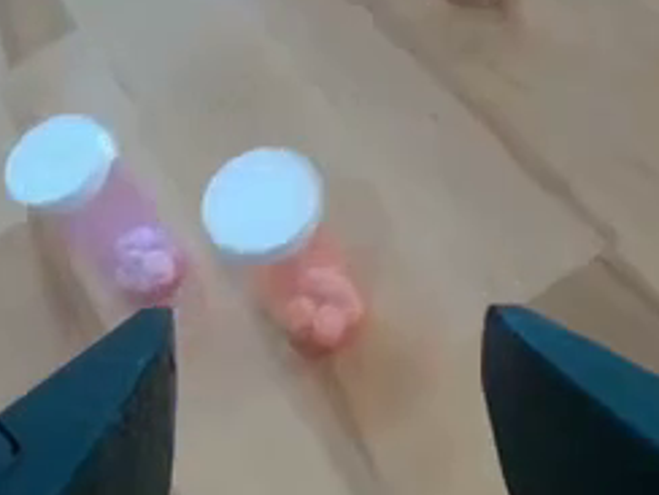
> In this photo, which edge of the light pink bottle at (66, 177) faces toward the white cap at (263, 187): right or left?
right
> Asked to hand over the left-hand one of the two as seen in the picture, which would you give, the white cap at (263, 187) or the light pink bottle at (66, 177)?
the light pink bottle
